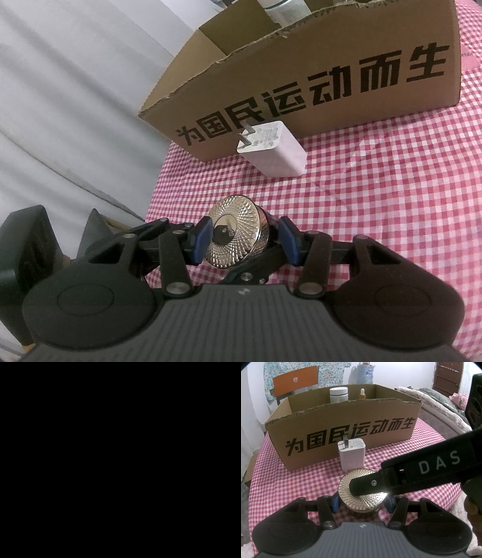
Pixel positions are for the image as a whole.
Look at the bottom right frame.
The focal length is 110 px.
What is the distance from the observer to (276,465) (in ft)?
0.676

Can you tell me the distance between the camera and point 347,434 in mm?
195

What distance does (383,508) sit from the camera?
0.160 metres

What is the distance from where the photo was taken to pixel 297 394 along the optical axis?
254mm

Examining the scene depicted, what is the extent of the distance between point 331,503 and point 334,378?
1940 mm

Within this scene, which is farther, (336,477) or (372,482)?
(336,477)

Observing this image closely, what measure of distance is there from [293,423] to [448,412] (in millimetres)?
689

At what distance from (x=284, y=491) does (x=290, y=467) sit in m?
0.051

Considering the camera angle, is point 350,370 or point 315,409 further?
point 350,370

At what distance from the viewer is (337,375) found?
1.344 metres

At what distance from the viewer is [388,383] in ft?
5.707

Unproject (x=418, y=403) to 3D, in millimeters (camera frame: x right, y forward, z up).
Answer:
(125, 199, 137)

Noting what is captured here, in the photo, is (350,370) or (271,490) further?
(350,370)

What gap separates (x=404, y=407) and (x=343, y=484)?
19.0 centimetres

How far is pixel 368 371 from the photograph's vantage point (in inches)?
50.62

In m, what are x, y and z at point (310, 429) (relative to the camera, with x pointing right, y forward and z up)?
(-0.081, 0.157, 0.056)

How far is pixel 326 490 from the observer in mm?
177
